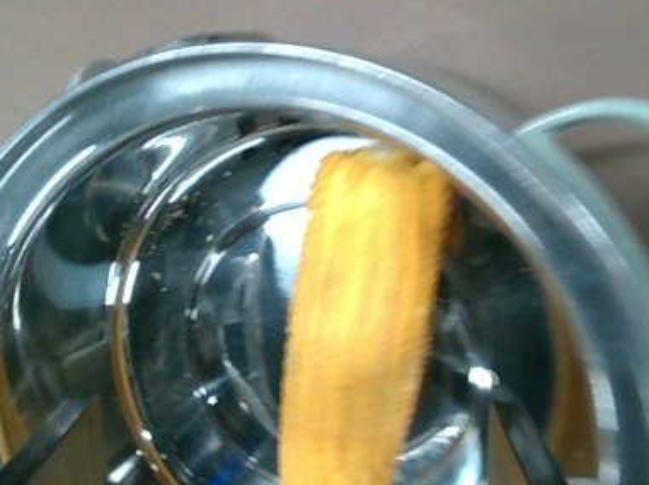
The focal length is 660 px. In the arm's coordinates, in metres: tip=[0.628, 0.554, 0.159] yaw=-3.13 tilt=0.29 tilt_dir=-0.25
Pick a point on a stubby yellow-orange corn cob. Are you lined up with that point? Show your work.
Stubby yellow-orange corn cob: pixel (358, 346)
Where the gripper would land: (358, 350)
Error right in the image ~ 0.000 m
Error up in the image ~ 0.001 m
Image right, in the arm's axes = (cos(yaw), sin(yaw)) = (cos(-3.13), sin(-3.13)) = (-1.000, -0.012)
Image up, in the arm's axes = (-sin(yaw), cos(yaw)) = (0.012, -1.000)
Move = error right * image right + error up * image up = 0.000 * (-1.000, -0.012) + 0.001 * (0.012, -1.000) = (0.000, -0.001) m
New position = tip + move = (0.628, 0.554) + (0.000, -0.001) = (0.628, 0.553) m
Distance to move = sqrt(0.000**2 + (-0.001)**2) = 0.001 m
Lined up (within 0.02 m)? 0.001 < 0.02, so yes
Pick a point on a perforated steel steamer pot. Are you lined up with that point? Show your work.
Perforated steel steamer pot: pixel (114, 259)
Where the gripper would land: (358, 350)
Error right in the image ~ -0.114 m
Error up in the image ~ 0.021 m
Image right, in the arm's axes = (cos(yaw), sin(yaw)) = (cos(-3.13), sin(-3.13)) = (-1.000, -0.012)
Image up, in the arm's axes = (-sin(yaw), cos(yaw)) = (0.012, -1.000)
Move = error right * image right + error up * image up = -0.114 * (-1.000, -0.012) + 0.021 * (0.012, -1.000) = (0.114, -0.020) m
New position = tip + move = (0.628, 0.554) + (0.114, -0.020) = (0.742, 0.534) m
Distance to move = sqrt(0.114**2 + (-0.020)**2) = 0.116 m
Lined up (within 0.02 m)? 0.116 >= 0.02, so no
